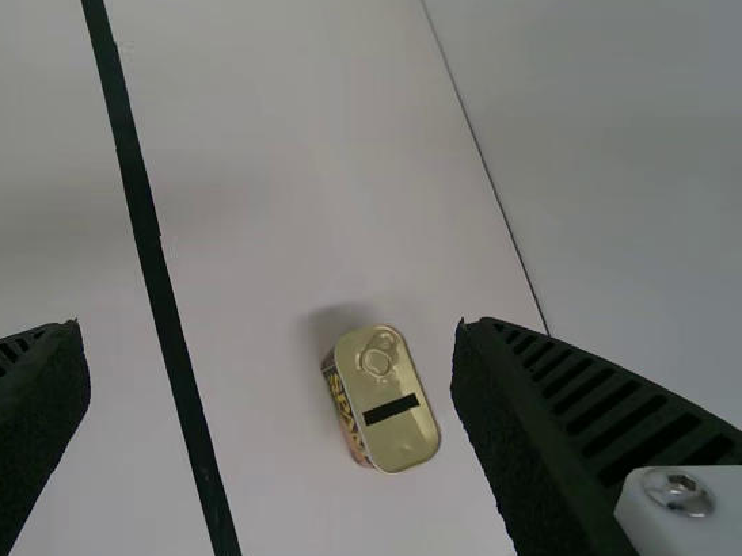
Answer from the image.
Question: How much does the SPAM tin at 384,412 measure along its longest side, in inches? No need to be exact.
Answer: 4

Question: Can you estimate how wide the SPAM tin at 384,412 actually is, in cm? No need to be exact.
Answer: 6

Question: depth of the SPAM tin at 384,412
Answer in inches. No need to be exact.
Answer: 14

